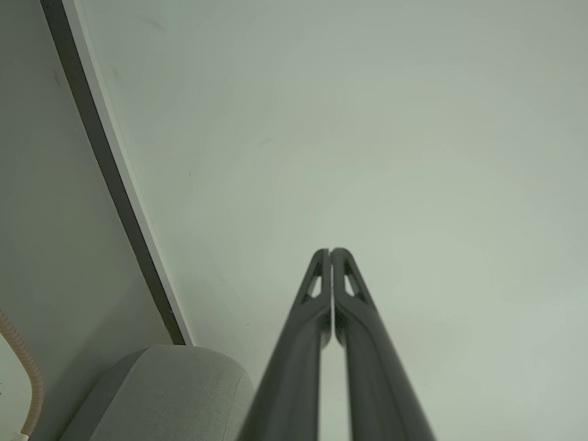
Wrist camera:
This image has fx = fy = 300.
Operator: If you measured straight from the spot at pixel (383, 51) to the spot at pixel (273, 275) with a ruler, what would you get in millimeters?
Robot: 568 millimeters.
Operator: How far does the spot at pixel (399, 265) sit from the spot at pixel (465, 372) in millimeters?
Robot: 536 millimeters.
Operator: Checking: how far is the spot at pixel (101, 369) from my camera right now in millimeters?
Robot: 693 millimeters.
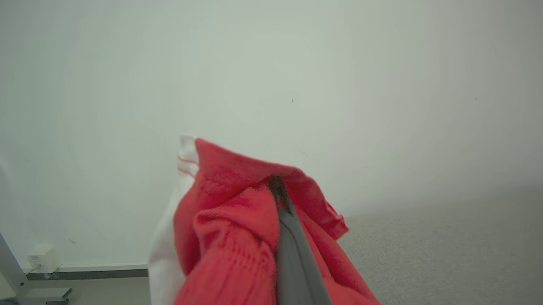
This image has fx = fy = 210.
Operator: If you measured straight from the spot at pixel (430, 132) to the spot at pixel (423, 84) with a ruler, what would you get in millimeters?
Robot: 146 millimeters.
Operator: How far does the spot at pixel (406, 172) sit from the spot at pixel (96, 142) in millimeters?
Robot: 1008 millimeters.
Operator: Checking: how far is the spot at pixel (486, 171) from my camera right now in millimeters?
Robot: 652 millimeters.
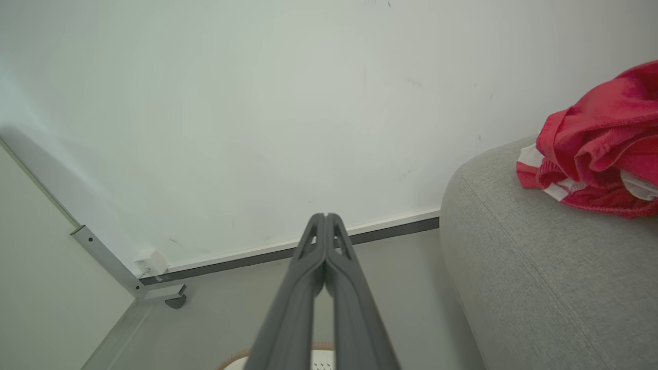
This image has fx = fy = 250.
Operator: If you measured straight from the spot at pixel (603, 261) to the spot at pixel (516, 351) with a ruler, what would you get in millimeters?
Robot: 112 millimeters.
Operator: How far does the spot at pixel (147, 39) sit from the spot at pixel (548, 97) in millimeters?
Robot: 937 millimeters.
Operator: Checking: how far is the spot at pixel (272, 53) from my camera right now in millimeters?
Robot: 559 millimeters.
